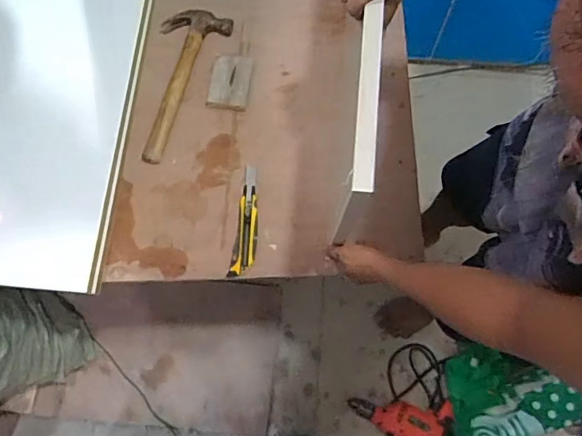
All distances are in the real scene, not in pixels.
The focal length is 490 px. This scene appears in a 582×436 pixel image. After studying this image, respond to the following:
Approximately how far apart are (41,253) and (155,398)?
58.1 centimetres

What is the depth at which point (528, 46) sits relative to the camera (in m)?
1.399

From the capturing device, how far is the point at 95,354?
4.247 ft

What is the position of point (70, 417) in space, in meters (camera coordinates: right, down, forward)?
(-0.563, 0.509, 1.259)

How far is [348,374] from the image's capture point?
1.288m

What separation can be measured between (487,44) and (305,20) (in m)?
0.669

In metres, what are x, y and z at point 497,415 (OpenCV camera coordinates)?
(0.501, 0.479, 1.200)

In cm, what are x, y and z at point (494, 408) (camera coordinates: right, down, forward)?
(50.2, 47.0, 121.8)

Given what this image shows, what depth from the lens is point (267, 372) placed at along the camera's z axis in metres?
1.289

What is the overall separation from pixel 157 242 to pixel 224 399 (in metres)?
0.570

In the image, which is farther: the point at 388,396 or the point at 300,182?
the point at 388,396

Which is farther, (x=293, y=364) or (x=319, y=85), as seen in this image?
(x=293, y=364)

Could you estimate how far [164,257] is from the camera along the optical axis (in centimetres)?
87.5

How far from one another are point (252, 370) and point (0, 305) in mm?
612

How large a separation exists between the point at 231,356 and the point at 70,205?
614mm

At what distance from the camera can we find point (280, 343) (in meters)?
1.314

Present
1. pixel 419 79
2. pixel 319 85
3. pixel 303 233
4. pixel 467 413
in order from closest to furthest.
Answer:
pixel 303 233 → pixel 319 85 → pixel 467 413 → pixel 419 79

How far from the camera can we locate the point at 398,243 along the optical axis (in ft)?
2.915

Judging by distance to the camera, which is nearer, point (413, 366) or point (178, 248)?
point (178, 248)

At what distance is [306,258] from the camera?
2.781 ft

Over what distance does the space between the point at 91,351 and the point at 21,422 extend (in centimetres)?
24.0

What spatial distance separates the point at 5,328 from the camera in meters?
1.084

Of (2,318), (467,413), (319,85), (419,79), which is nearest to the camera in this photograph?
(319,85)
